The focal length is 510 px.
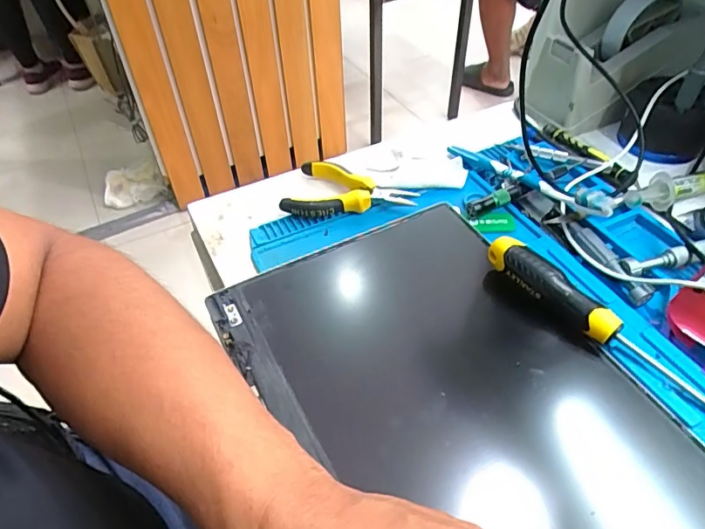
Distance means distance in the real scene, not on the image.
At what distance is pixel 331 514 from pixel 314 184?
349 millimetres

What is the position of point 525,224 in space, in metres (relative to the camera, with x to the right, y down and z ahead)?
(0.151, -0.035, 0.449)

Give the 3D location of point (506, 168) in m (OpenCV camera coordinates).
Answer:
(0.145, -0.091, 0.485)

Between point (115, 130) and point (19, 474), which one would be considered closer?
point (19, 474)

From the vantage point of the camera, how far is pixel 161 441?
25.3cm

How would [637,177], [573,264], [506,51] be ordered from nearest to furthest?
[573,264] → [637,177] → [506,51]

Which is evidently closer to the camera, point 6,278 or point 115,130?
point 6,278

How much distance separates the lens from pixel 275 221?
0.473 meters

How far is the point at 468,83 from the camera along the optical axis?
6.482 ft

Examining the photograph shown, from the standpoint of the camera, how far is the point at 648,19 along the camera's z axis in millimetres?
523

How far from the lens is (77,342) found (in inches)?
11.11

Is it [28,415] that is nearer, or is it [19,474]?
[19,474]

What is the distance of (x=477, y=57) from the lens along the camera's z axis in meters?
1.867

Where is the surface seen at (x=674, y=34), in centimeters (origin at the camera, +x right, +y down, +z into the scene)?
(33.0, -23.5, 52.6)

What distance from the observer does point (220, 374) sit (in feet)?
0.920

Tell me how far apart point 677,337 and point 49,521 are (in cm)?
40.4

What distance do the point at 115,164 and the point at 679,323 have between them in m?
2.274

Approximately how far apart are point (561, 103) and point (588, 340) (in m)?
0.284

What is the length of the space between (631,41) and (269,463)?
544mm

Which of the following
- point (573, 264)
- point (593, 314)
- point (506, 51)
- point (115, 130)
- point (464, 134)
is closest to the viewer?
point (593, 314)

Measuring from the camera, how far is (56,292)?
290 mm

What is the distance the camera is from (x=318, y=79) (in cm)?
138.0

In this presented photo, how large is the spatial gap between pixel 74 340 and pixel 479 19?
1.822 meters
